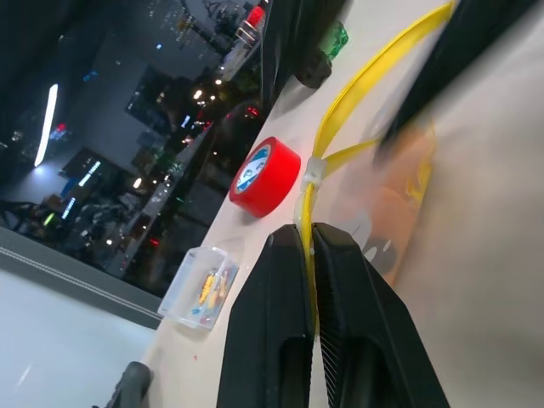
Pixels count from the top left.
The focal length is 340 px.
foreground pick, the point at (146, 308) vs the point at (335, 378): the point at (335, 378)
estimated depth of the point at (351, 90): 10.8 centimetres
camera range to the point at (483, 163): 20.3 centimetres
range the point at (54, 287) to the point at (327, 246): 77.9 centimetres
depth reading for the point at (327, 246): 7.8 centimetres
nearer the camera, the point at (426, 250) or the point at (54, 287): the point at (426, 250)
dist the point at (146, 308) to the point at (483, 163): 69.0 centimetres
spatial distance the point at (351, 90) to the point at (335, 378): 8.4 centimetres
